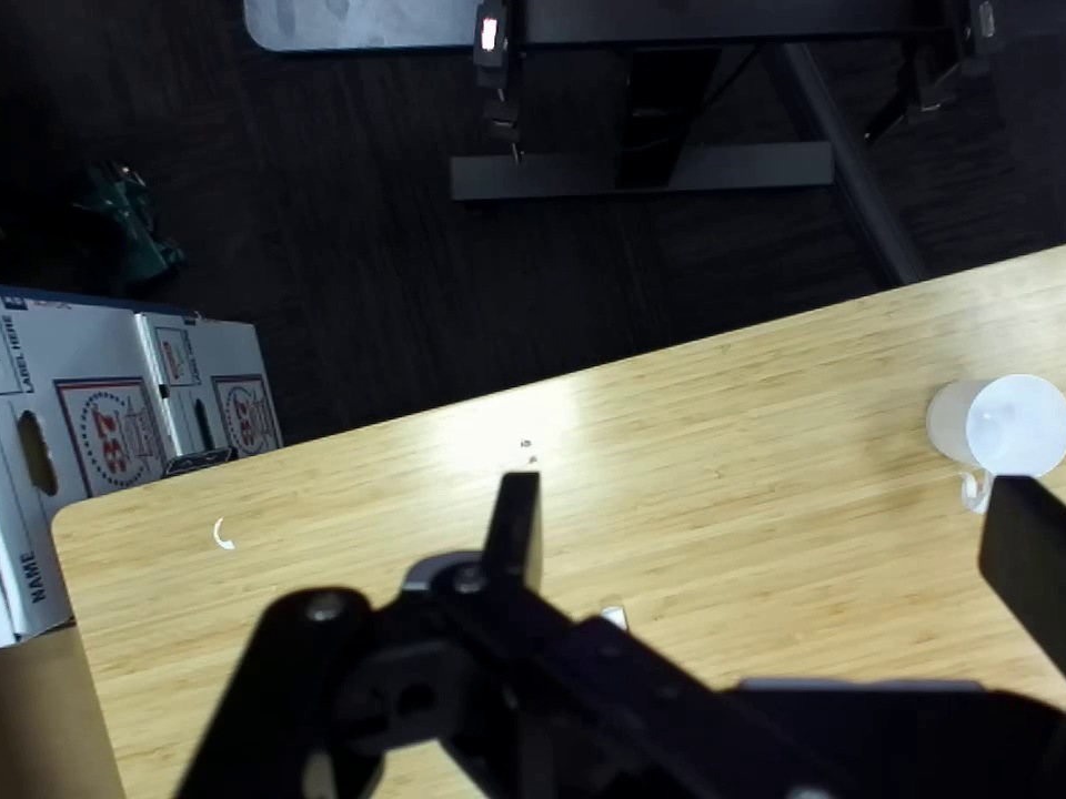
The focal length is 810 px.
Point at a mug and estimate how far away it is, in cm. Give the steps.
Position in the image: (1019, 427)
Edges: (947, 457), (1061, 392)
Apparent span = √((1061 - 947)² + (457 - 392)²) = 131 px
Physical span ≈ 9.0 cm
Depth = focal length × physical span / apparent span = 810 × 9.0 / 131 = 55.6 cm
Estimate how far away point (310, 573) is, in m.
0.66
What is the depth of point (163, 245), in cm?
139.3
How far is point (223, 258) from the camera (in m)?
1.42
